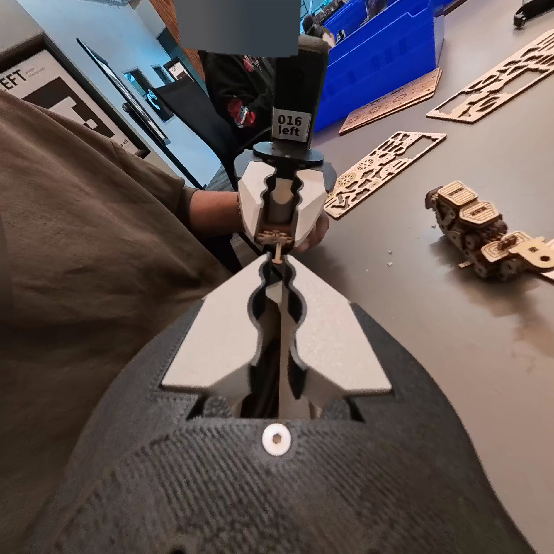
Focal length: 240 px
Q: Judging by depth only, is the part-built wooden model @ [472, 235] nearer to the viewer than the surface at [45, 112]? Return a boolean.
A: true
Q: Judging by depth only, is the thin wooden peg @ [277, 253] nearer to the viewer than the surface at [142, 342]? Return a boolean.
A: true
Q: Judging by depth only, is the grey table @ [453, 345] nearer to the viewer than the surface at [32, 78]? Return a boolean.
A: true
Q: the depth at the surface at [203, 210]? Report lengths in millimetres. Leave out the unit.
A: 392
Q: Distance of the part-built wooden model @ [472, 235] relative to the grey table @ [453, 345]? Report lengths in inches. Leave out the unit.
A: 3.0
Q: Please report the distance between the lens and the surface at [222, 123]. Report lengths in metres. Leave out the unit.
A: 1.338
